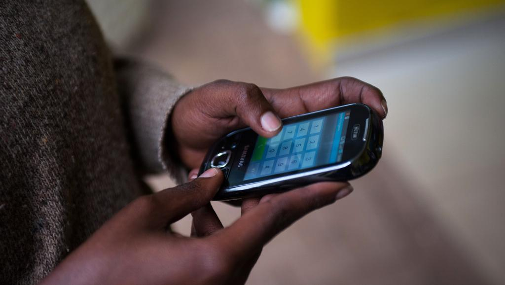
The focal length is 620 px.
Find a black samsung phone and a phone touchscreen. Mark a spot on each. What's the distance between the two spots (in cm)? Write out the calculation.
Black samsung phone: pixel (298, 152), depth ≈ 34.0 cm
Phone touchscreen: pixel (300, 146), depth ≈ 34.4 cm
Offset in the image plane ≈ 0.3 cm
Depth offset = 34.4 − 34.0 = 0.4 cm
Straight-line distance = √(offset in the image plane² + depth offset²) = √(0.3² + 0.4²) = 0.5 cm
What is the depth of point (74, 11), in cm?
34.8
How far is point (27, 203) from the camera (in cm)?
30.0
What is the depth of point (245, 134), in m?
0.374
